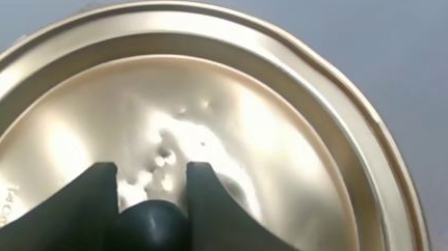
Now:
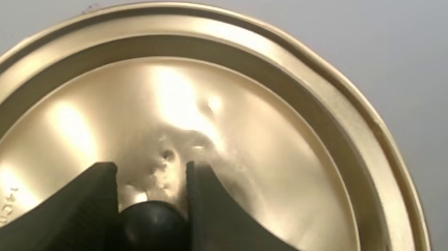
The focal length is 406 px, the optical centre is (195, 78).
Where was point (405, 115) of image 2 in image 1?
out of view
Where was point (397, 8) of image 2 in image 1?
out of view
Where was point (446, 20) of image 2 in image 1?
out of view
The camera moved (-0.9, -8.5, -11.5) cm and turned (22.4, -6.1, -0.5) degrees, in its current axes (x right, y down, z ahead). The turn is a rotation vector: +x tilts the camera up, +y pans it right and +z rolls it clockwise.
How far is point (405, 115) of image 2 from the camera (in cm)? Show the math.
Same point in image 1: out of view, so can't triangulate
Estimated depth ~ 43.1 cm
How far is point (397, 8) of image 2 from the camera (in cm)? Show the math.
Same point in image 1: out of view, so can't triangulate
Estimated depth ~ 41.9 cm
